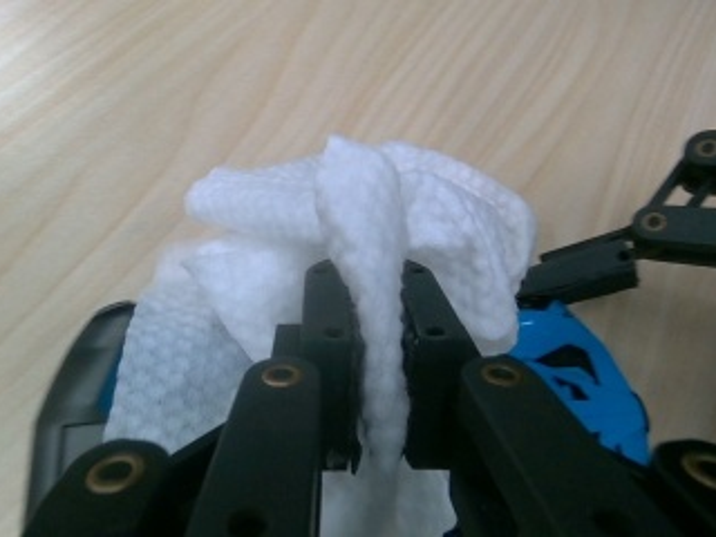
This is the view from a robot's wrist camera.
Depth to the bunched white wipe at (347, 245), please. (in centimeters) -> 9.6 centimeters, roughly.
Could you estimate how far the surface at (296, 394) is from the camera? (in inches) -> That's 2.5 inches.
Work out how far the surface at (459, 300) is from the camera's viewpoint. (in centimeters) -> 10.6 centimeters from the camera.
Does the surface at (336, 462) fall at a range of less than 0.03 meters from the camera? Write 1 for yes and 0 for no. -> 0
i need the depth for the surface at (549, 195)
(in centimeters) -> Around 18.9 centimeters.
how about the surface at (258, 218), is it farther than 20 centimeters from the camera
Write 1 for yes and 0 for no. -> 0
